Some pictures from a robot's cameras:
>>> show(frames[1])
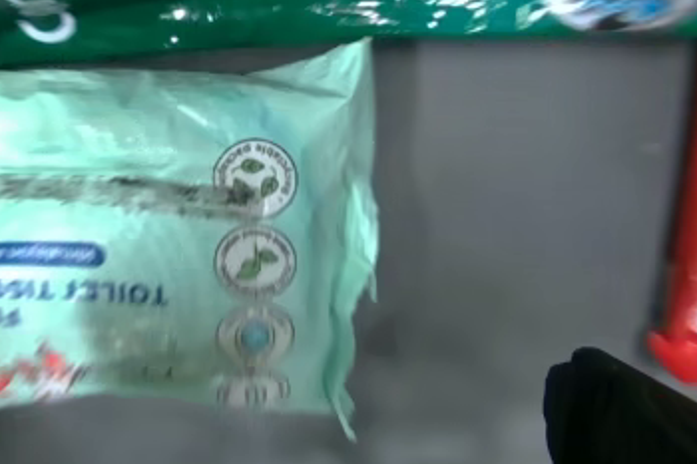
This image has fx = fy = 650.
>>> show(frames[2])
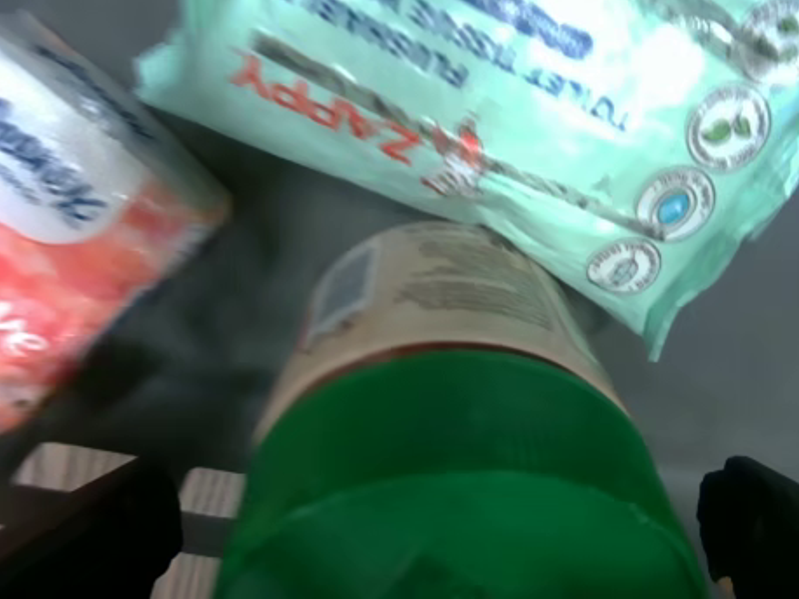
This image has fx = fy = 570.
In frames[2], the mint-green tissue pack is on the right.
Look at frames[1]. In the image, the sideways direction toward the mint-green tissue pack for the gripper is left.
